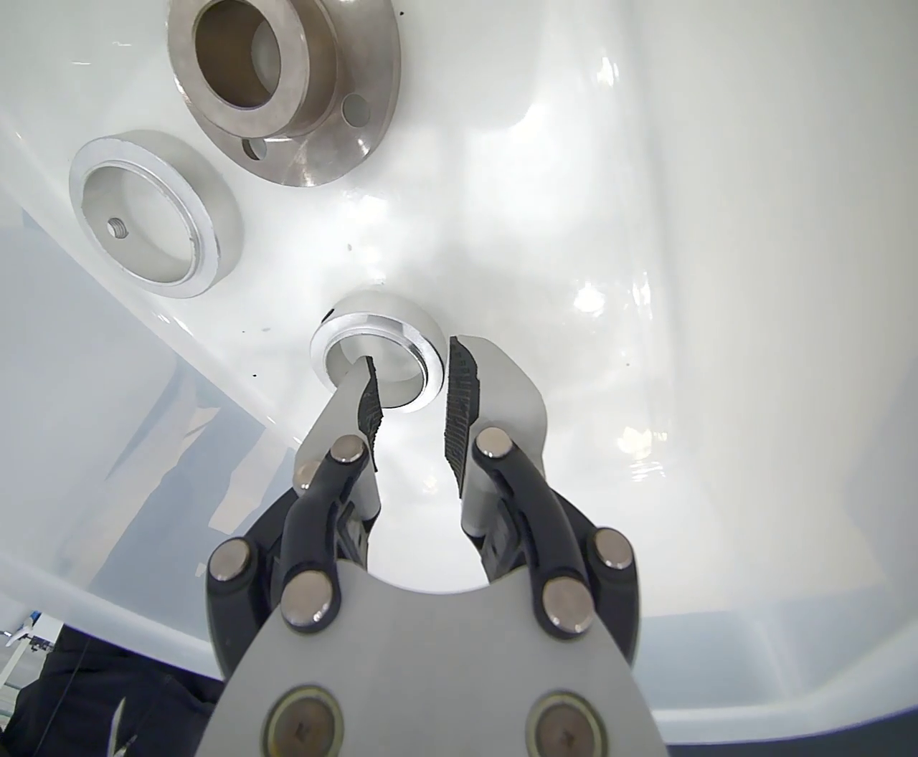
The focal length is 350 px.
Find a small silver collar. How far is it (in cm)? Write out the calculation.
Position in the image: (375, 332)
Edge pixels: (319, 326), (445, 368)
Apparent size = √((445 − 319)² + (368 − 326)²) = 133 px
Real size ≈ 4.4 cm
Depth = focal length × real size ÷ apparent size = 350 × 4.4 ÷ 133 = 11.6 cm
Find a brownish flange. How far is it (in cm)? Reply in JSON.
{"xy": [286, 93], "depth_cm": 6.5}
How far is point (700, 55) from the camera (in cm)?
6.9
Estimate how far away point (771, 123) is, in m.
0.075
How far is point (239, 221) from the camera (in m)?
0.108
